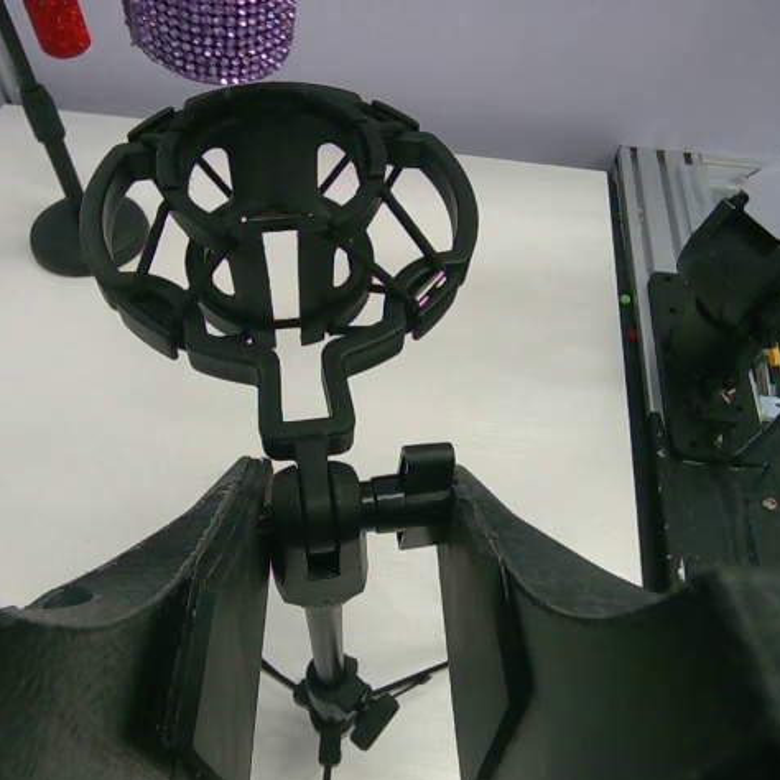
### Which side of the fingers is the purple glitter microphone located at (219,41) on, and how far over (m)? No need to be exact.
Left by 0.03 m

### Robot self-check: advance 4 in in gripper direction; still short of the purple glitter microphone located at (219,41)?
No

